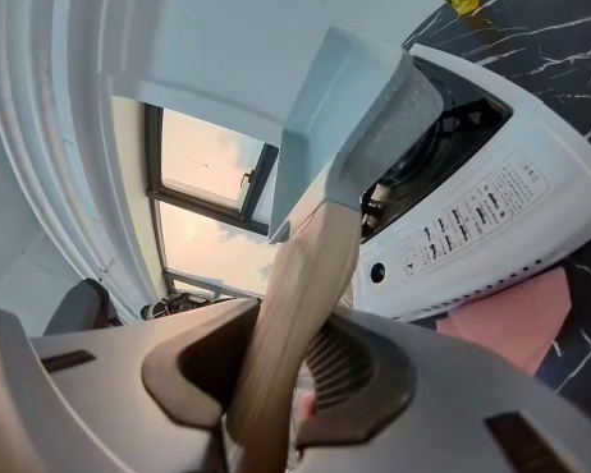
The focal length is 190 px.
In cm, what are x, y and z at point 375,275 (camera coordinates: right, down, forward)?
(9.1, 4.6, 21.5)

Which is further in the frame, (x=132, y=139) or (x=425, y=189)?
(x=132, y=139)

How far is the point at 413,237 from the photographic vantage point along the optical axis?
173 mm

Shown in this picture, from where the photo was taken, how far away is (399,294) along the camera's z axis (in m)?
0.179

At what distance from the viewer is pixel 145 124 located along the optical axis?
0.968 meters

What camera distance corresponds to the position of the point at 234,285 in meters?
2.931

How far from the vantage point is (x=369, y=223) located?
251mm

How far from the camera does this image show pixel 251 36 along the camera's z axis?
0.505 meters

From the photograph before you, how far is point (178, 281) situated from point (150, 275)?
0.750 m

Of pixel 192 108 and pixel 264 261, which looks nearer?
pixel 192 108

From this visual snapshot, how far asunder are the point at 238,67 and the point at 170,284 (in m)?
3.328

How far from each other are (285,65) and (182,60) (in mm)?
466

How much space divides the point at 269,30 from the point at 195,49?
328 millimetres

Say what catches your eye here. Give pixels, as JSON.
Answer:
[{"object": "pink cloth", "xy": [512, 315]}, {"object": "stove", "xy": [517, 206]}, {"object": "pan", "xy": [325, 118]}]

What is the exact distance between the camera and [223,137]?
114.0cm

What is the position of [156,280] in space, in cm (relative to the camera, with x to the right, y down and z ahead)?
(-196.3, 68.5, 240.0)

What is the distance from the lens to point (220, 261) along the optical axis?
2.367 meters

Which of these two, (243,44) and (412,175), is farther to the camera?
(243,44)
